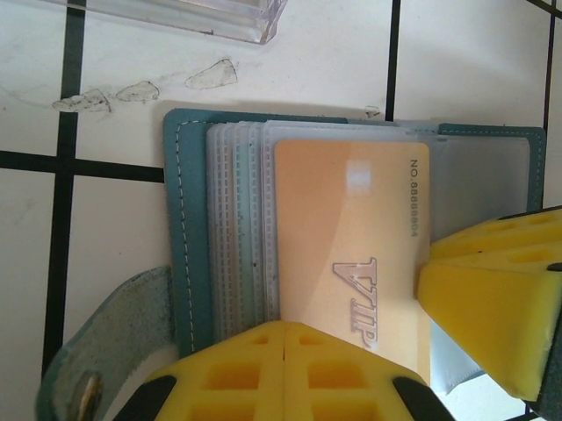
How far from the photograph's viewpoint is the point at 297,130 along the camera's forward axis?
95 millimetres

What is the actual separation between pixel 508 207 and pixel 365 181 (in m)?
0.089

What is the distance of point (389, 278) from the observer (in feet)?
0.356

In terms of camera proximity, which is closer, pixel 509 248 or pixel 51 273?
pixel 51 273

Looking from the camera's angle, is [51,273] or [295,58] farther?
[295,58]

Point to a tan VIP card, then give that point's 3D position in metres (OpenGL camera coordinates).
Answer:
[351,237], at (0.021, -0.007, -0.102)

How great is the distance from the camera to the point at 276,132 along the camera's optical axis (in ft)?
0.305

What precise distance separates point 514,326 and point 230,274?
0.231ft

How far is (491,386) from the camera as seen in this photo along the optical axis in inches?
6.07

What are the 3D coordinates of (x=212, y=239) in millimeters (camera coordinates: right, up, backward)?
(-17, -7, -90)

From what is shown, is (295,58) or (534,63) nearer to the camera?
(295,58)

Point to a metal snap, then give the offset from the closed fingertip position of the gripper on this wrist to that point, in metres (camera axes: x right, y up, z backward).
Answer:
(90, 399), offset (-0.039, -0.003, 0.025)

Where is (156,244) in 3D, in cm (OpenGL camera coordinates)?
(-3.3, -0.8, -9.2)

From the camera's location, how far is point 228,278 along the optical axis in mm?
92

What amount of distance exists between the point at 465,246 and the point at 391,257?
29 mm

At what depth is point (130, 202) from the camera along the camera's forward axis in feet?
0.293

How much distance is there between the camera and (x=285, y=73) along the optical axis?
107mm

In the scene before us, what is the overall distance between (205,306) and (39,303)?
39mm

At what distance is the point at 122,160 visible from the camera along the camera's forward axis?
0.289 ft
